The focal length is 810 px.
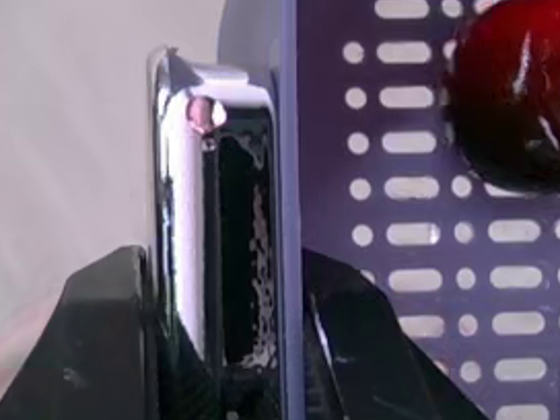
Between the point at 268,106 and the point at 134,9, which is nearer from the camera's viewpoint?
the point at 268,106

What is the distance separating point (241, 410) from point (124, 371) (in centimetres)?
1.2

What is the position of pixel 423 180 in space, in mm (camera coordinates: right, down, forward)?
(24, -5, 143)

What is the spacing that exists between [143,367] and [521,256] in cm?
9.6

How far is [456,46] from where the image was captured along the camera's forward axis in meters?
0.142

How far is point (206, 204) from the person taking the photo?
7.2 centimetres

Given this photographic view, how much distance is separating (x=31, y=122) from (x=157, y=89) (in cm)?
18.9

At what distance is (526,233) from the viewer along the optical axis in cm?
14.8

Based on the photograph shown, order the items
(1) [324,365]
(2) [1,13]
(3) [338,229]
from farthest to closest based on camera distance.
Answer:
(2) [1,13] > (3) [338,229] > (1) [324,365]

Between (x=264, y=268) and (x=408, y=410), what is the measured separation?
1.7 centimetres

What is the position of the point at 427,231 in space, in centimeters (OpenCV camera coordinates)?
(2.4, 0.4, 14.3)

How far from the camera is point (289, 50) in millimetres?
73

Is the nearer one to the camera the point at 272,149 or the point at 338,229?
the point at 272,149

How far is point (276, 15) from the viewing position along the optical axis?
75mm

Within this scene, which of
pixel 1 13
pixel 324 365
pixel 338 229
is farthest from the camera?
pixel 1 13

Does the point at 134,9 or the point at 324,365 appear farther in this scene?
the point at 134,9

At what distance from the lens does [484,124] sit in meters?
0.136

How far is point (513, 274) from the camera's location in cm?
14.7

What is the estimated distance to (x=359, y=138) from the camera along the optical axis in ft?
0.457

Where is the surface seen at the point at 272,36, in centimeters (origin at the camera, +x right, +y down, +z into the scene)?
(-0.1, -1.6, 7.6)

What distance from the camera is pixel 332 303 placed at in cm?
7.7

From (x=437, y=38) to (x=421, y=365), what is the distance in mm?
87

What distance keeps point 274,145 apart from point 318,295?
1.5 centimetres
